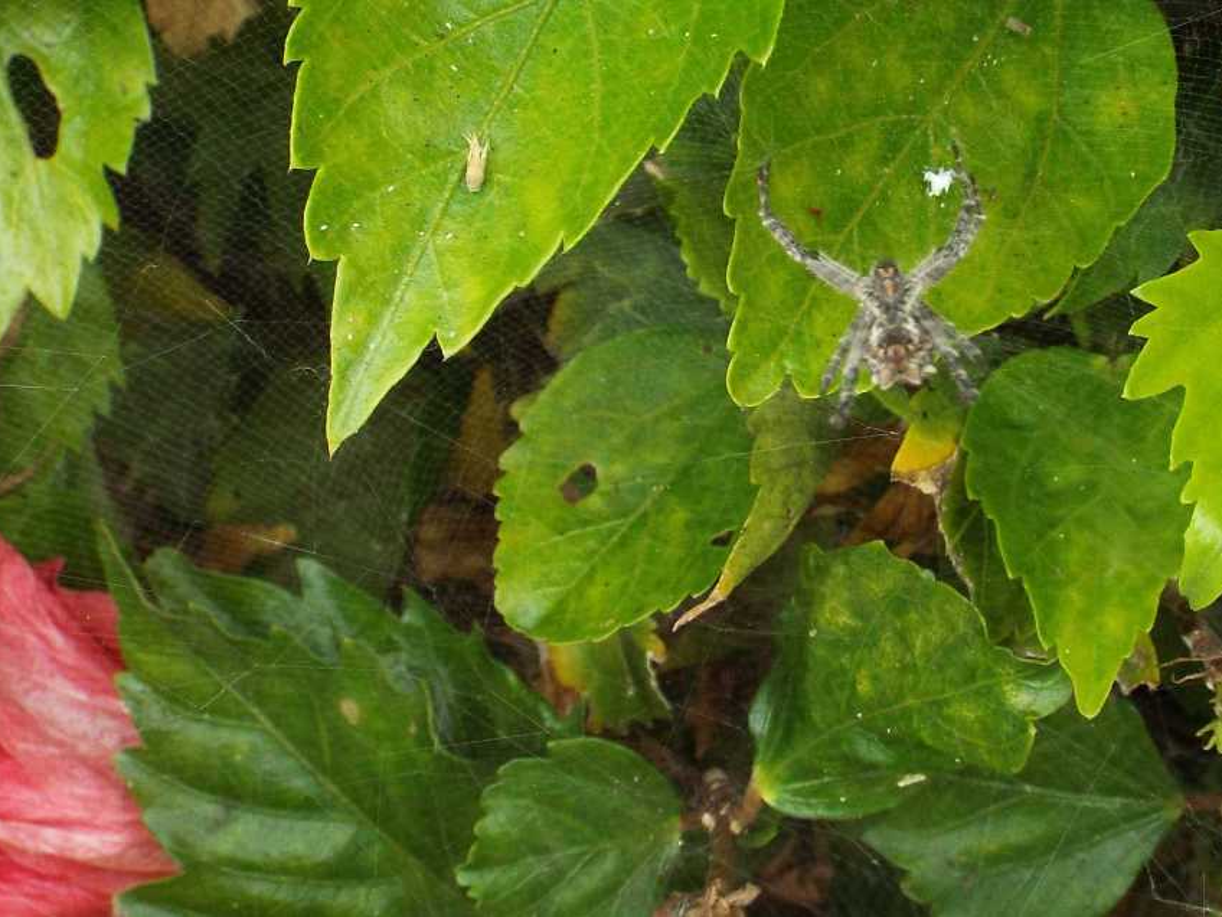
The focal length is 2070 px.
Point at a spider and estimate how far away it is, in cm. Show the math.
Position in the image: (889, 304)
Endpoints: (767, 163), (966, 400)
Size in pixels = sqrt((966 - 767)**2 + (400 - 163)**2) = 309 px
Real size ~ 4.3 cm
Distance from the camera = focal length * real size / size in pixels = 2070 * 4.3 / 309 = 28.8 cm
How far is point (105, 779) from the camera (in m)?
0.357
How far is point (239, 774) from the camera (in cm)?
35.6
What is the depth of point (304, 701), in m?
0.355
